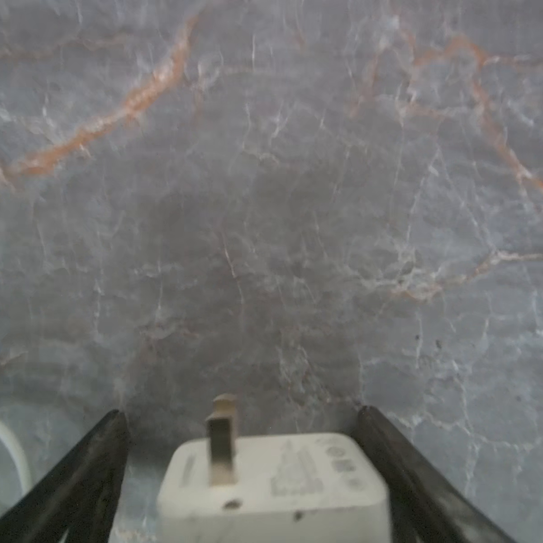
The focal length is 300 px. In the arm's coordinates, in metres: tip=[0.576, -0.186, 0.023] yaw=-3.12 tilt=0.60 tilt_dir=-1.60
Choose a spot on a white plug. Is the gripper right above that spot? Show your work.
White plug: pixel (272, 485)
Where the gripper would land: (242, 431)
Gap right in the picture ≈ 0.007 m
Gap up in the picture ≈ -0.002 m
Picture right, in the arm's axes = (cos(yaw), sin(yaw)) = (cos(-3.12), sin(-3.12)) = (-1.000, -0.022)
Picture up, in the arm's axes = (-sin(yaw), cos(yaw)) = (0.022, -1.000)
Move = gap right · picture right + gap up · picture up = 0.007 · (-1.000, -0.022) + (-0.002) · (0.022, -1.000) = (-0.007, 0.002) m
Target = tip + move = (0.576, -0.186) + (-0.007, 0.002) = (0.569, -0.184) m
Distance to move = √((-0.007)² + 0.002²) = 0.007 m
Lined up (within 0.02 m)? 0.007 < 0.02, so yes
